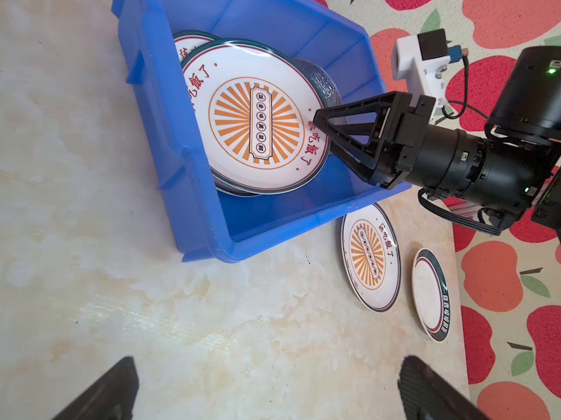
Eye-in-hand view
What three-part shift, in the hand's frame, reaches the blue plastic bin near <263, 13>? 2 mm left, 140 mm up and 303 mm forward.
